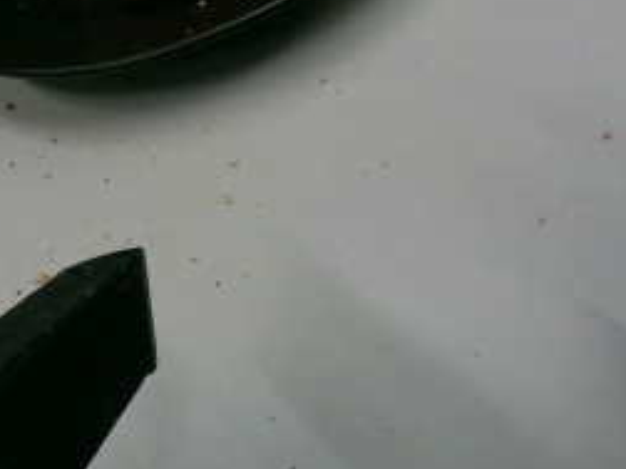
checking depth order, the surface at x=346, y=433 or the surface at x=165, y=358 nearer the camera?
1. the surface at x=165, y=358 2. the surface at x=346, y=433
2
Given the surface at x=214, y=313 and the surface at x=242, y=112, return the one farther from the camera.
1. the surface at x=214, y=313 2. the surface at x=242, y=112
2
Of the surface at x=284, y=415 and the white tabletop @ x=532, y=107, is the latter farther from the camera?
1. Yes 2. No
1
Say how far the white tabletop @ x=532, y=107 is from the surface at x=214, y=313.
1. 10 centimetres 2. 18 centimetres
1
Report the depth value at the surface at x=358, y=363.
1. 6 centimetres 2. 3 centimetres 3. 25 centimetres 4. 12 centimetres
4
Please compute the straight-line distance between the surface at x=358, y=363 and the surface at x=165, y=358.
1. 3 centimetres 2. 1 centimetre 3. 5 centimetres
3
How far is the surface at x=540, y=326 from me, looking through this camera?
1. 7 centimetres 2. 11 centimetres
2
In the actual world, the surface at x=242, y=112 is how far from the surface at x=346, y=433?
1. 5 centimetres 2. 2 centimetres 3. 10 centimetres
3
